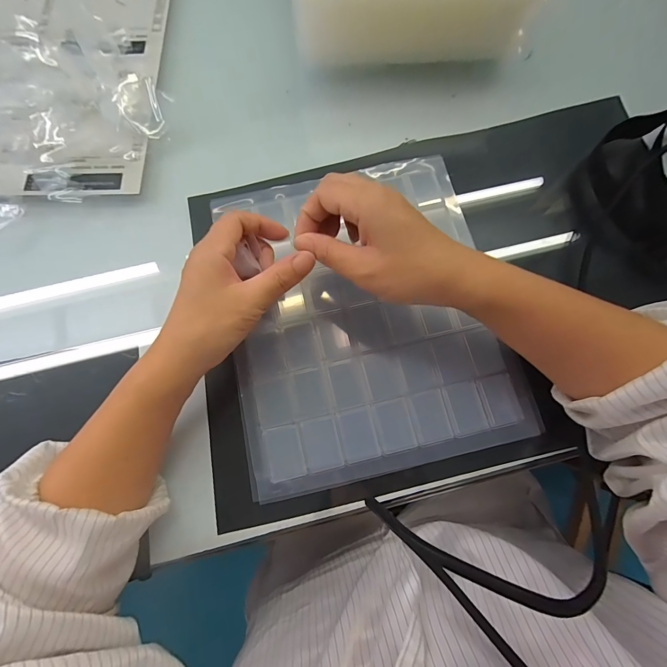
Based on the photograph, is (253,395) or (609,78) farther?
(609,78)

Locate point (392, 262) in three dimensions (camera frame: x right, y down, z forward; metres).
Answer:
(0.037, -0.045, 0.212)

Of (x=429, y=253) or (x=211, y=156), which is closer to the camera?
(x=429, y=253)

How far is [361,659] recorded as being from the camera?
20.1 centimetres

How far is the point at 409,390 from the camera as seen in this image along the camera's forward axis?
0.930 feet

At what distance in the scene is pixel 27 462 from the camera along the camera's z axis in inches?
8.93

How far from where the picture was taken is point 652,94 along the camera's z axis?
2.078ft

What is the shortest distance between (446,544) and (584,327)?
0.182m

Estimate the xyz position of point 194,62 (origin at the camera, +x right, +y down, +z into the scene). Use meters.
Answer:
(-0.160, -0.312, 0.387)

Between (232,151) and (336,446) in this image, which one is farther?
(232,151)

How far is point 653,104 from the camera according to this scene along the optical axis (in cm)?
63.7

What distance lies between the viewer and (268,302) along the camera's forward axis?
23.8 cm

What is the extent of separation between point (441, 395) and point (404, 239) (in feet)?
0.463

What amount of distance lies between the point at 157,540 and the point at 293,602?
121 mm

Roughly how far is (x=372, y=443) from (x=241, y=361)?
0.426 ft

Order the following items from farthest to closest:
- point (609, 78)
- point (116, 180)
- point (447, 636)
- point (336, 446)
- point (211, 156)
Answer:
point (609, 78)
point (211, 156)
point (116, 180)
point (336, 446)
point (447, 636)

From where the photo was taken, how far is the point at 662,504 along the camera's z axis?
19.5 cm

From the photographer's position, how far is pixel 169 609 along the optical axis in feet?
1.075

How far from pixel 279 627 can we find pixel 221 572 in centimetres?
17.4

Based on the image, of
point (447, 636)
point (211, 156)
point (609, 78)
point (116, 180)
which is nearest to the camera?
point (447, 636)

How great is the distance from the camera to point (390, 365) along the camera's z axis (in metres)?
0.290

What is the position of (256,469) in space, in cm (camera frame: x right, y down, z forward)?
(-6.2, 10.9, 27.0)

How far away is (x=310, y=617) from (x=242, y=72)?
1.806 feet
